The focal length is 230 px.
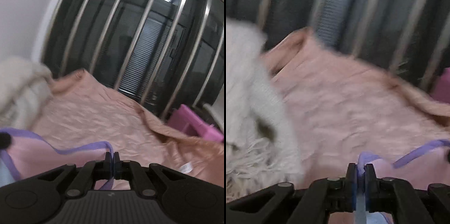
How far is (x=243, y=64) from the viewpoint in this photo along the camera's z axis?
24.8cm

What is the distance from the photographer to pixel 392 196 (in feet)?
0.300

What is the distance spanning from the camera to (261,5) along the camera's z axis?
22.66 inches

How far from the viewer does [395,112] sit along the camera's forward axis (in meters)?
0.412

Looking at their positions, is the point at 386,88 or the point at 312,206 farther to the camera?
the point at 386,88

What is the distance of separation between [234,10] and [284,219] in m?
0.679

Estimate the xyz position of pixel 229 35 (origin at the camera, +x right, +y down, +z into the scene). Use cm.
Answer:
(-15.4, -10.6, 27.7)

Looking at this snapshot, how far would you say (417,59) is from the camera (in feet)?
2.304

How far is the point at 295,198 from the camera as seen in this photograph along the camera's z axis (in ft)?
0.282

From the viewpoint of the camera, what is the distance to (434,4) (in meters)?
0.608

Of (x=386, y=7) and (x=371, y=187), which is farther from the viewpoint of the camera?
(x=386, y=7)

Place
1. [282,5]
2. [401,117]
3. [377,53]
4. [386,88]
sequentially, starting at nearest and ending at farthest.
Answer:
[401,117] → [386,88] → [282,5] → [377,53]

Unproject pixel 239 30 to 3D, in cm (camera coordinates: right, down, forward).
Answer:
(-14.4, -11.6, 29.0)

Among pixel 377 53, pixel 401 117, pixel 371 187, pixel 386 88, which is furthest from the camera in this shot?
pixel 377 53

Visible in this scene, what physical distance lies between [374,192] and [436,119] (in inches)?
14.88

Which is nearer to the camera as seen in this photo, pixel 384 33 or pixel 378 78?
pixel 378 78

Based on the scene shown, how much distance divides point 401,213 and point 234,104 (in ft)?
0.650

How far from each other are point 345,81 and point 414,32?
34.4 cm

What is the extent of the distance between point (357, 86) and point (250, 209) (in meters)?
0.410

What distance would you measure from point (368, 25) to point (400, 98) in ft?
0.916

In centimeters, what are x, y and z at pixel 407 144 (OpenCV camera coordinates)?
(10.6, 5.0, 33.3)

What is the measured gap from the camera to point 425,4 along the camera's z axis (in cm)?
60.9

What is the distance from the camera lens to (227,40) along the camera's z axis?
26.9 centimetres
